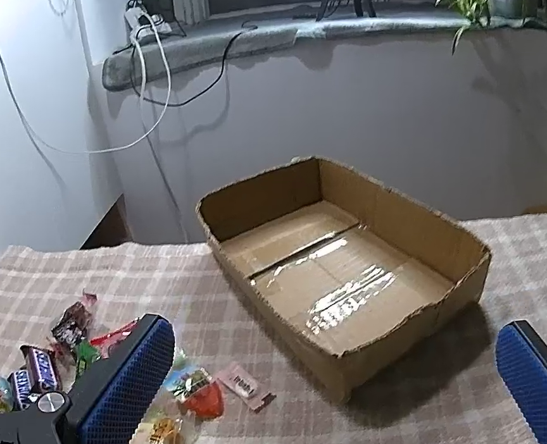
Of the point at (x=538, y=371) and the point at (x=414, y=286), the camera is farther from the point at (x=414, y=286).
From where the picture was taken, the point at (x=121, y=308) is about 381 millimeters away.
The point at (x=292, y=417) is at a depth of 257 millimeters.
